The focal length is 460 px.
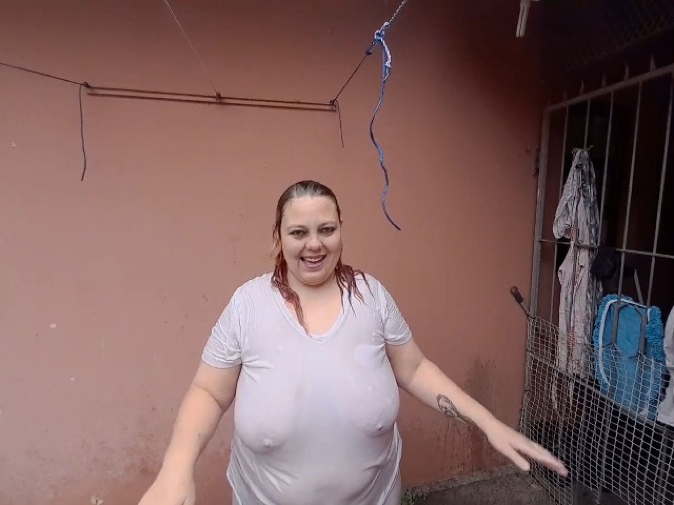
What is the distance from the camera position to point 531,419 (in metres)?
3.01

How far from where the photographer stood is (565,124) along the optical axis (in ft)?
9.08

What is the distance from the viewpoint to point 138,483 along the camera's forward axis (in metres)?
2.56

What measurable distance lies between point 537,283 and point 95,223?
8.40 ft

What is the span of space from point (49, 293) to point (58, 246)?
23 centimetres

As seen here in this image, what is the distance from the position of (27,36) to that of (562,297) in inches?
120

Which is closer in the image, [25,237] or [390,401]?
[390,401]

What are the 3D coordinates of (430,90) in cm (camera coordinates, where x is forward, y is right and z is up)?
(265, 54, 94)

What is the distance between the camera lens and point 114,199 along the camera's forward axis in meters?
2.32

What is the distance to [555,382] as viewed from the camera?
2768 mm

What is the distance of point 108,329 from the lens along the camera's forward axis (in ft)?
7.85

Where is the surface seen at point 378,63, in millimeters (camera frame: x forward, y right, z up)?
(2553, 234, 1045)

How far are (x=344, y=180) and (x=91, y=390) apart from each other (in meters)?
1.69

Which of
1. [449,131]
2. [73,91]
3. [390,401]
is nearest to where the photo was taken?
[390,401]

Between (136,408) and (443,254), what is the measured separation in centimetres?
189

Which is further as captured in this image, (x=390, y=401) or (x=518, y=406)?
(x=518, y=406)

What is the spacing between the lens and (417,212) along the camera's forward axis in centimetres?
270

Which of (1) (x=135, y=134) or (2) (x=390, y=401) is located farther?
(1) (x=135, y=134)

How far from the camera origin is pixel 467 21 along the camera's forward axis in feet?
8.71

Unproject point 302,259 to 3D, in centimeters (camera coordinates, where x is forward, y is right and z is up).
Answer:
(147, -11, -2)

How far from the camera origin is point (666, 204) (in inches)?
120

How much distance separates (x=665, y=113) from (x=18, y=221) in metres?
3.79

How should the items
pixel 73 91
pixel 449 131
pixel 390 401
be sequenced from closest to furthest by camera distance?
1. pixel 390 401
2. pixel 73 91
3. pixel 449 131
